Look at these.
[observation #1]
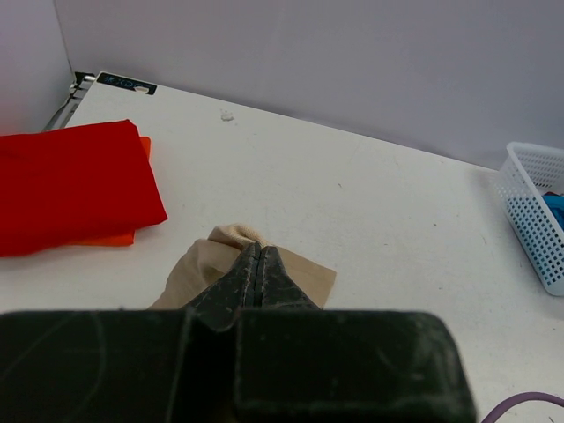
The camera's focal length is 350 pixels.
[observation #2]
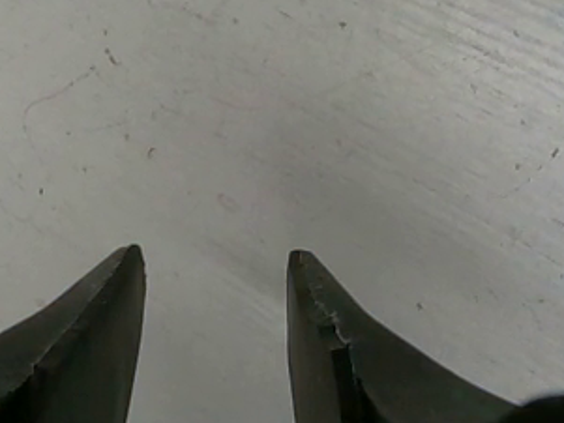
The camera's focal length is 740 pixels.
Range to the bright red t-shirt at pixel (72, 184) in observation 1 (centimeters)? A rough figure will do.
46
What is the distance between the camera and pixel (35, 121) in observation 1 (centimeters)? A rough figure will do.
60
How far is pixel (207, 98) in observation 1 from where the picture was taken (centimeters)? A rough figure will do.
73
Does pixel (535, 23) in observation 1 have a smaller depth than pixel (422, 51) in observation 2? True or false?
False
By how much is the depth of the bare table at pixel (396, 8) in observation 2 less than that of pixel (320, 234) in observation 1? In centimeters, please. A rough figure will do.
39
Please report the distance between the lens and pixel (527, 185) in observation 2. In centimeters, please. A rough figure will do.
21
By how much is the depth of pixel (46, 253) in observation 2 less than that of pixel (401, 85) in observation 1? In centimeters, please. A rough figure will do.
45
